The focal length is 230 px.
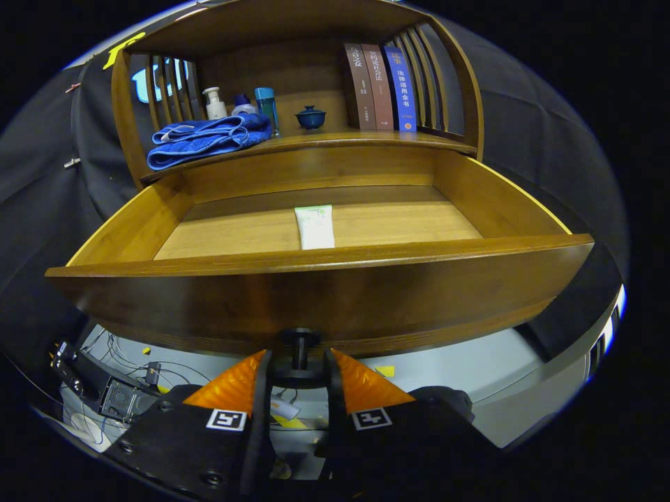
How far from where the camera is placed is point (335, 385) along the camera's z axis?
0.089 metres

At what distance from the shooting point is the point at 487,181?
233 mm

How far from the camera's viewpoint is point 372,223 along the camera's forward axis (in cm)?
31.5

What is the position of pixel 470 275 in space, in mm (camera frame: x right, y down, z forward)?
(76, 14, 111)

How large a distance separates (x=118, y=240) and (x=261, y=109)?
0.409 meters

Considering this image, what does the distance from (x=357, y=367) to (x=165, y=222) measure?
1.214 feet

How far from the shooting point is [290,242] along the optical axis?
0.939 ft

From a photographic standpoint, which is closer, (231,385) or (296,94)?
(231,385)

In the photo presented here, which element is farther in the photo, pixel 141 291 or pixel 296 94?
pixel 296 94

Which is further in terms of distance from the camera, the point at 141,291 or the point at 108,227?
the point at 108,227

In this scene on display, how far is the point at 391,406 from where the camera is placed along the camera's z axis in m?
0.065

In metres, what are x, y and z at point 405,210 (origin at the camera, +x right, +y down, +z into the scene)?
(0.113, -0.073, 0.343)

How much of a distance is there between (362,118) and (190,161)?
33.2cm

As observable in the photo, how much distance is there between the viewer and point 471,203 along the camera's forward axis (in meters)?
0.291

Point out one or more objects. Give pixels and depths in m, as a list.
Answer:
- folded blue towel (204,139): 0.247 m
- small lidded cup (310,118): 0.403 m
- wooden cabinet (302,173): 0.393 m

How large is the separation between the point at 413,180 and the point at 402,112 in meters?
0.170

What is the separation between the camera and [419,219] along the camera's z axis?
1.056 ft

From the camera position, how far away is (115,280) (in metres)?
0.096
